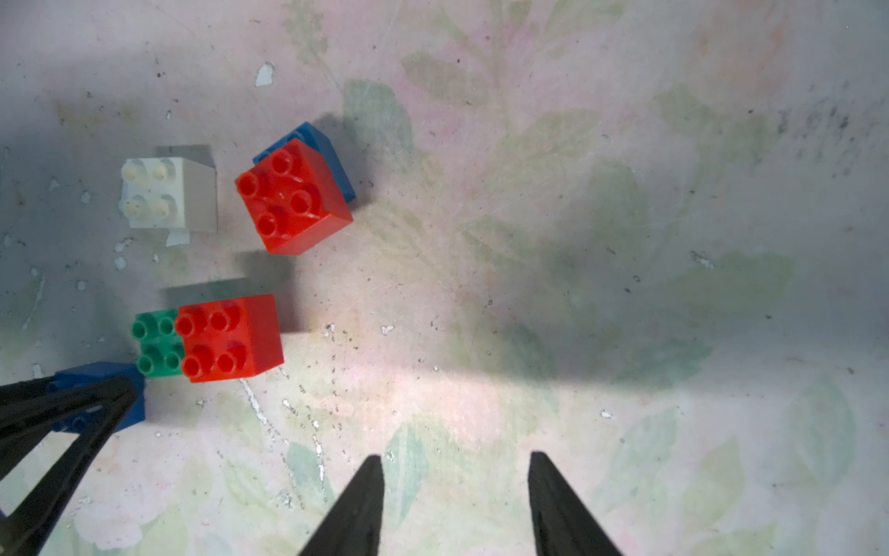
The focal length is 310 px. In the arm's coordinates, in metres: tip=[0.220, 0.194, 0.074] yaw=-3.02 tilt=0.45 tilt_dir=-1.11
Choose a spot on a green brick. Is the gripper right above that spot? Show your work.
Green brick: at (162, 344)
Where the gripper would land: (468, 387)
Gap right in the image ≈ -0.154 m
Gap up in the image ≈ 0.019 m
Image right, in the arm's axes = (cos(yaw), sin(yaw)) = (cos(-3.02), sin(-3.02)) = (-0.993, -0.121)
Image up, in the arm's axes = (-sin(yaw), cos(yaw)) = (0.121, -0.993)
Move = gap right × image right + gap up × image up = -0.154 × (-0.993, -0.121) + 0.019 × (0.121, -0.993) = (0.155, 0.000) m
New position = tip + move = (0.220, 0.194) + (0.155, 0.000) = (0.375, 0.194) m
Length of the move = √(0.155² + 0.000²) = 0.155 m
Lined up (within 0.02 m)? 0.155 ≥ 0.02, so no
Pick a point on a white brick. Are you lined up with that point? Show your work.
White brick: at (168, 190)
Where the gripper would land: (468, 387)
Gap right in the image ≈ -0.147 m
Gap up in the image ≈ 0.092 m
Image right, in the arm's axes = (cos(yaw), sin(yaw)) = (cos(-3.02), sin(-3.02)) = (-0.993, -0.121)
Image up, in the arm's axes = (-sin(yaw), cos(yaw)) = (0.121, -0.993)
Move = gap right × image right + gap up × image up = -0.147 × (-0.993, -0.121) + 0.092 × (0.121, -0.993) = (0.157, -0.074) m
New position = tip + move = (0.220, 0.194) + (0.157, -0.074) = (0.377, 0.120) m
Length of the move = √(0.157² + (-0.074)²) = 0.174 m
Lined up (within 0.02 m)? 0.174 ≥ 0.02, so no
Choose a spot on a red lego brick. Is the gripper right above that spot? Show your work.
Red lego brick: at (294, 201)
Where the gripper would land: (468, 387)
Gap right in the image ≈ -0.064 m
Gap up in the image ≈ 0.079 m
Image right, in the arm's axes = (cos(yaw), sin(yaw)) = (cos(-3.02), sin(-3.02)) = (-0.993, -0.121)
Image up, in the arm's axes = (-sin(yaw), cos(yaw)) = (0.121, -0.993)
Move = gap right × image right + gap up × image up = -0.064 × (-0.993, -0.121) + 0.079 × (0.121, -0.993) = (0.073, -0.071) m
New position = tip + move = (0.220, 0.194) + (0.073, -0.071) = (0.293, 0.123) m
Length of the move = √(0.073² + (-0.071)²) = 0.102 m
Lined up (within 0.02 m)? 0.102 ≥ 0.02, so no
